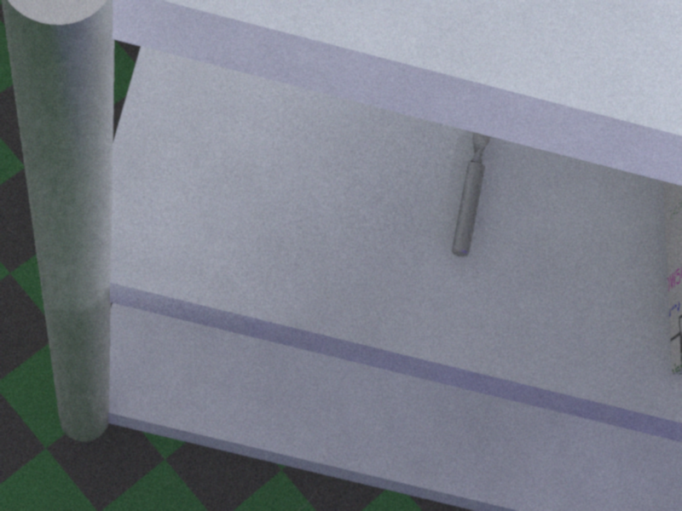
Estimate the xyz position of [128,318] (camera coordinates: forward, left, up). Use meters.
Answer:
(0.538, 0.077, -0.023)

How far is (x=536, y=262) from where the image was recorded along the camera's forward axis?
15.69 inches

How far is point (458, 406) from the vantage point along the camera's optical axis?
0.546 meters

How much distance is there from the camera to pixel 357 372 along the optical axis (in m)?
0.544

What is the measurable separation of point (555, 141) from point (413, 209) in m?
0.149

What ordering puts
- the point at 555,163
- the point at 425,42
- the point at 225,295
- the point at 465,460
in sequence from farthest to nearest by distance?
the point at 465,460, the point at 555,163, the point at 225,295, the point at 425,42

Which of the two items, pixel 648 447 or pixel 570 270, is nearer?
pixel 570 270

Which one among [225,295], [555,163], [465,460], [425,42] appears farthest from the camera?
[465,460]

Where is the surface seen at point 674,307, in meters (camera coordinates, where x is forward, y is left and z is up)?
(0.395, -0.089, -0.014)

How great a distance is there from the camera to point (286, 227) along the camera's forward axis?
1.283ft

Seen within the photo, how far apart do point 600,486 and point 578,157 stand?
31.2 centimetres

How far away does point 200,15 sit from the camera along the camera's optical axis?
0.771 feet

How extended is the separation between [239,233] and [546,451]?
0.203 meters

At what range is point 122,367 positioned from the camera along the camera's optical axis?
0.532 meters

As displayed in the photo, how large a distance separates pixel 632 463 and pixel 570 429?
2.6 cm

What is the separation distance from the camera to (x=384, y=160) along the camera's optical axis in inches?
15.80

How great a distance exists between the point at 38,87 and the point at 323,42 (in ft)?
0.170

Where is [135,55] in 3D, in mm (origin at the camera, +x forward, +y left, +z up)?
(590, 82, 79)

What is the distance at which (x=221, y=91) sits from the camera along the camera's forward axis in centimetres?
40.0

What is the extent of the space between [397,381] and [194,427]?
0.250ft

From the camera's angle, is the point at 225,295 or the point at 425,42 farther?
the point at 225,295

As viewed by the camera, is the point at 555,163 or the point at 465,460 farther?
the point at 465,460

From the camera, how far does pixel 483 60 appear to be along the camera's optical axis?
238 mm
